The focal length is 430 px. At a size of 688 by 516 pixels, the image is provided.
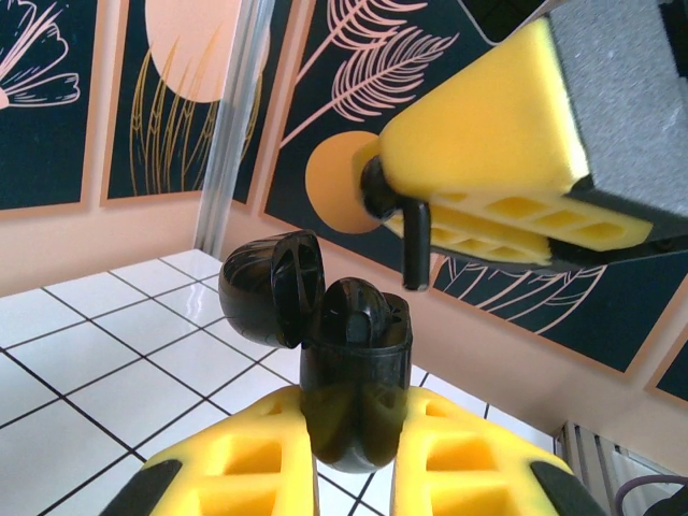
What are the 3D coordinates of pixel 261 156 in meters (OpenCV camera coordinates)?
(-0.151, -0.195, 0.799)

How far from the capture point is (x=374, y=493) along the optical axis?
0.43m

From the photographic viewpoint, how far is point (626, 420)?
638 millimetres

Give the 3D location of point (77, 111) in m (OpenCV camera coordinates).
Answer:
(-0.340, -0.192, 0.542)

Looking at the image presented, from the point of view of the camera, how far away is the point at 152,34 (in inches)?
23.26

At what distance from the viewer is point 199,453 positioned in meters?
0.06

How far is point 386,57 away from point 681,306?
0.56 metres

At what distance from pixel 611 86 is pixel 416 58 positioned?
63.8cm

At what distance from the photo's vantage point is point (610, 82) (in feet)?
0.27

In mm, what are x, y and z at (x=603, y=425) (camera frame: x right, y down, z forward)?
(405, 255, 652)

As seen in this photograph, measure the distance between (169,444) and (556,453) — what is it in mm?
506

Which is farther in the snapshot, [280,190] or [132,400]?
[280,190]

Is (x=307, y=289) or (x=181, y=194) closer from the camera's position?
(x=307, y=289)

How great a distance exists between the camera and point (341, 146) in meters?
0.73

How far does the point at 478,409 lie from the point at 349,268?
12.42 inches

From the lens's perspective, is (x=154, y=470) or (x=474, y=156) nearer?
(x=154, y=470)

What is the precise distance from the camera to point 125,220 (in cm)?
68.3

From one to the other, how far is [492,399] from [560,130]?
718 millimetres

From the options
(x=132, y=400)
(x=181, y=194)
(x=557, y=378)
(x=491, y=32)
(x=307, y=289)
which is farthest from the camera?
(x=181, y=194)

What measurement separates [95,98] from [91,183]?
0.385 ft

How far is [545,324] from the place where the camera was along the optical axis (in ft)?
2.15

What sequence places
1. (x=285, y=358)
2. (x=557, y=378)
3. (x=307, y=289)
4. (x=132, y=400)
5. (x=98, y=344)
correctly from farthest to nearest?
(x=557, y=378), (x=285, y=358), (x=98, y=344), (x=132, y=400), (x=307, y=289)

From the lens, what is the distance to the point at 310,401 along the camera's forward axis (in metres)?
0.07
